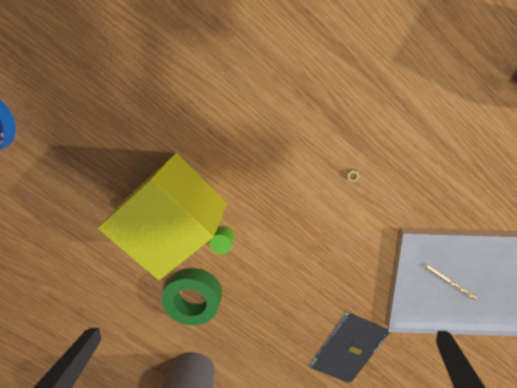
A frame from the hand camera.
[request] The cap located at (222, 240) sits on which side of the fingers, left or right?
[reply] Left
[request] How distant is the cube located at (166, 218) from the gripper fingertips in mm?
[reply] 210 millimetres
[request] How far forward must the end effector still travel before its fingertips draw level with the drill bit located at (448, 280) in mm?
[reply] 240 millimetres
